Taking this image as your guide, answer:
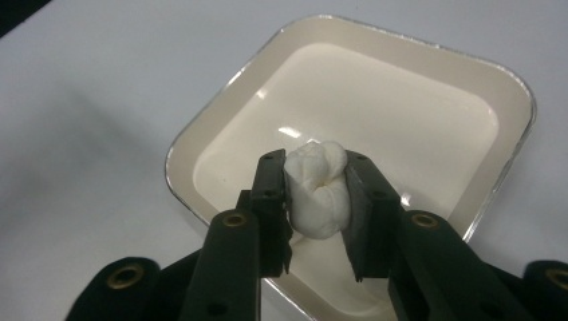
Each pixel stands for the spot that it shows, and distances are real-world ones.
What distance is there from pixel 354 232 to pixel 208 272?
1.83 inches

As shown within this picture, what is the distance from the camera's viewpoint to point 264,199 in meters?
0.08

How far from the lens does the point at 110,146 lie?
0.688ft

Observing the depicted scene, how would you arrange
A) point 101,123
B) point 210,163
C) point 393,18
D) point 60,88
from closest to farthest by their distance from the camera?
1. point 210,163
2. point 393,18
3. point 101,123
4. point 60,88

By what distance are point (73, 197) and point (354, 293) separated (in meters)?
0.19

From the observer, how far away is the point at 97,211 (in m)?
0.18

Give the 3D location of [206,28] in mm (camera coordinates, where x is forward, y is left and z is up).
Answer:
(249, 66, 113)

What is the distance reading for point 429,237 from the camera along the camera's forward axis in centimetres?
6.4

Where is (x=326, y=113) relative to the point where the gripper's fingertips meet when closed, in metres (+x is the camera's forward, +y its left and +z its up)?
(0.065, -0.017, 0.035)

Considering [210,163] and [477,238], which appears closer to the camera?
[477,238]

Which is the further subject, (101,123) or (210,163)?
(101,123)

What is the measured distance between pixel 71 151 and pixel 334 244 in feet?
0.67

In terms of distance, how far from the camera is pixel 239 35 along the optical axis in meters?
0.23

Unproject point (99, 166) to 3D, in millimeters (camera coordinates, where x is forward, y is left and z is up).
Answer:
(203, 129, -4)

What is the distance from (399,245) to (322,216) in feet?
0.09

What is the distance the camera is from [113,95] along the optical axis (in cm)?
23.7

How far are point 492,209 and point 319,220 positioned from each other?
94 mm

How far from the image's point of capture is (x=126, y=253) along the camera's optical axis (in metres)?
0.17

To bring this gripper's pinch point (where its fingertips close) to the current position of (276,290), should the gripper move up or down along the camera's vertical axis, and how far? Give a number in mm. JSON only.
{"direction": "down", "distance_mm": 55}

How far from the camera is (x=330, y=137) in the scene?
6.63 inches

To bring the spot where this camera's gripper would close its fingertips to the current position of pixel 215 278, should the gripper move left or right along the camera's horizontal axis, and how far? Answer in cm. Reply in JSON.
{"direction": "left", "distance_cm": 2.1}

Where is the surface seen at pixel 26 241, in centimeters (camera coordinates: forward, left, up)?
(18.8, 16.7, -5.3)

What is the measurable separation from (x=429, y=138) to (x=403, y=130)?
13 mm

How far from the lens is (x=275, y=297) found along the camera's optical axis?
0.446 ft

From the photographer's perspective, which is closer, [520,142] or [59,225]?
[520,142]

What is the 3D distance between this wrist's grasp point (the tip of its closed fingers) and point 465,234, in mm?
66

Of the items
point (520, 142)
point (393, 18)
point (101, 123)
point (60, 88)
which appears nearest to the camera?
point (520, 142)
